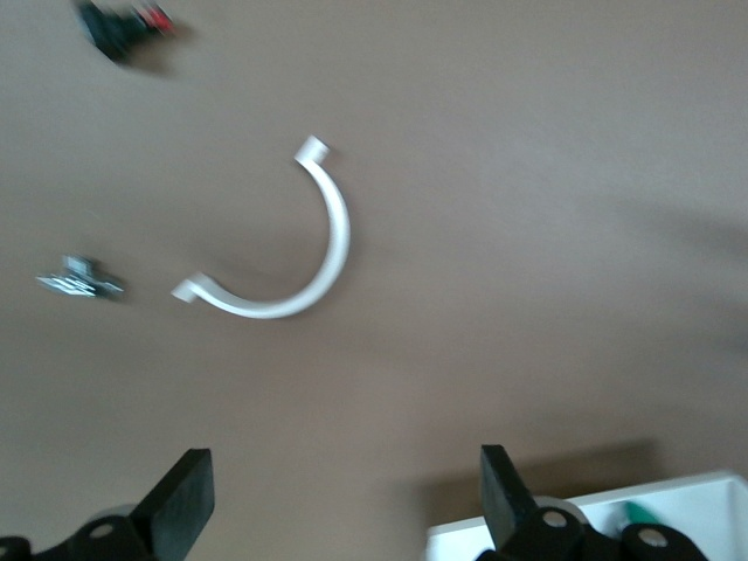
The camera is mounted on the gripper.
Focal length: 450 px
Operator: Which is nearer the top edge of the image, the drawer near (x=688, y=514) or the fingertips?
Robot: The fingertips are closer to the top edge than the drawer near (x=688, y=514).
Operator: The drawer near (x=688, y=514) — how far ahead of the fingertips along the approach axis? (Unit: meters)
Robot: It's 0.252 m.
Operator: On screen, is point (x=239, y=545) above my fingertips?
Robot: No.
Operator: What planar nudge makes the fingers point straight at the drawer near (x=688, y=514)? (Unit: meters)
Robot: 0.308 m to the right and 0.180 m down in the gripper's own frame.
